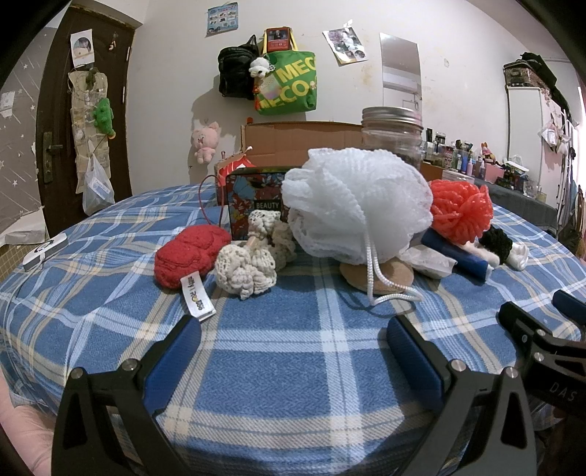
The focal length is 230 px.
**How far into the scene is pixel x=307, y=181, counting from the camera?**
about 12.0 cm

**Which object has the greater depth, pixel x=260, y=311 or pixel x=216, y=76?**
pixel x=216, y=76

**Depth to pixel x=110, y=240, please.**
about 21.1 cm

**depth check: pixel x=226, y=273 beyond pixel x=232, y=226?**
no

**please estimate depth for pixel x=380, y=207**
about 11.1 cm

